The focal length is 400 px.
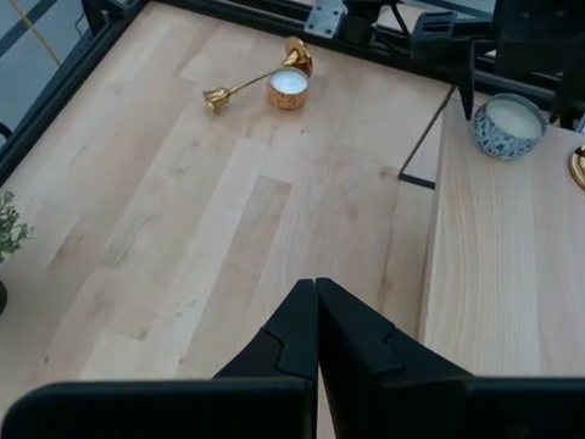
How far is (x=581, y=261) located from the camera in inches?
14.18

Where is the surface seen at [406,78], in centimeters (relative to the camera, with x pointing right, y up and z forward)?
(18.9, 23.5, 66.8)

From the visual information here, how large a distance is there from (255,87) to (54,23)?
1.85 metres

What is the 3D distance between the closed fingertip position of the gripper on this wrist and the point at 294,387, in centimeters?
7.4

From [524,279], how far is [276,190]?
30.1 centimetres

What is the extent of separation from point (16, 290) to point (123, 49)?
1.334 feet

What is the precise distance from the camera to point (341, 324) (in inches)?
3.06

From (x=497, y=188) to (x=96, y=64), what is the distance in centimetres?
58.3

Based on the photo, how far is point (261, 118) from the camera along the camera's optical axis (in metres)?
0.59

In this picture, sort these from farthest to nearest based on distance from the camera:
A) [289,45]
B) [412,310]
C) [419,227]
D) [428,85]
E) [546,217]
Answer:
[428,85] → [289,45] → [419,227] → [412,310] → [546,217]

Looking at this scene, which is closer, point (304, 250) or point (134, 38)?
point (304, 250)

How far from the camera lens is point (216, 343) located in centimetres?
42.7

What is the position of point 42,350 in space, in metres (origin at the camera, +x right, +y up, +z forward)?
(-0.264, -0.138, 0.399)

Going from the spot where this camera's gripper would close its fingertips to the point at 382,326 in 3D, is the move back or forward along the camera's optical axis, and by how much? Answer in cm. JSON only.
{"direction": "back", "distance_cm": 3.3}

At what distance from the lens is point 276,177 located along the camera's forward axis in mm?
540

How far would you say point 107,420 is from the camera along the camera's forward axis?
0.118 ft

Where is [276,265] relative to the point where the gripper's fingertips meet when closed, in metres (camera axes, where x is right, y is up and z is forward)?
(-0.025, -0.035, 0.369)

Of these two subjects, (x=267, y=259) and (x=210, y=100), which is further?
(x=210, y=100)

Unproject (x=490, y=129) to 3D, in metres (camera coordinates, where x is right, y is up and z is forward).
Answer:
(0.188, 0.085, 0.385)

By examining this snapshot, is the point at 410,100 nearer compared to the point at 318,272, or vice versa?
the point at 318,272

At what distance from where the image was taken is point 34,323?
410mm

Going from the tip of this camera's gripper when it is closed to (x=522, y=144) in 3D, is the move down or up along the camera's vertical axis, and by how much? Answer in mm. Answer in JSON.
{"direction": "up", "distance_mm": 89}

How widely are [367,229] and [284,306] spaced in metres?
0.44

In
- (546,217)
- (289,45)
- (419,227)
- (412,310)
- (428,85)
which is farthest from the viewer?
(428,85)

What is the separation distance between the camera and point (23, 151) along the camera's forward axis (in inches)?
19.91

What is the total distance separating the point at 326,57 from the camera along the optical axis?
0.67 m

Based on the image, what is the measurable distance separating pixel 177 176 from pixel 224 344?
9.09 inches
